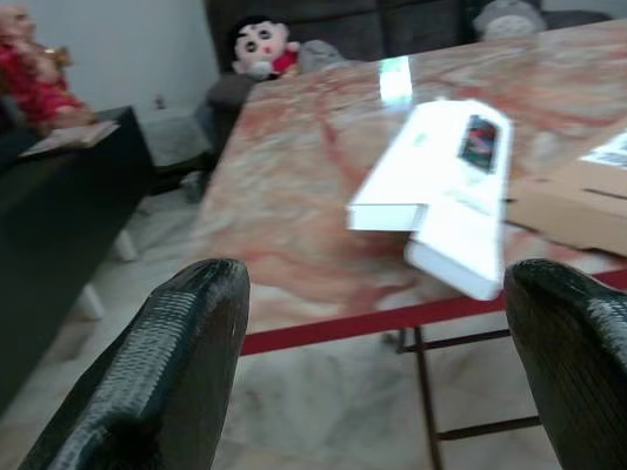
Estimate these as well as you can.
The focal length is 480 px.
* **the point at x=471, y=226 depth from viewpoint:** 33 centimetres
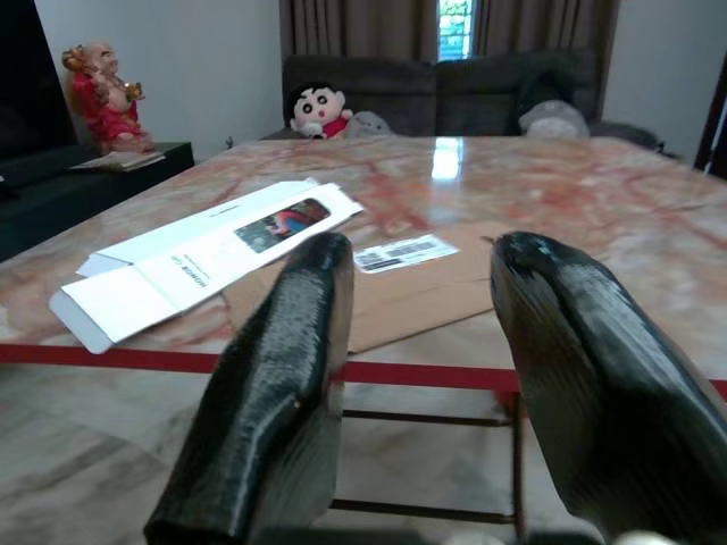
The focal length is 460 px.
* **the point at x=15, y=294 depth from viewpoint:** 41 centimetres
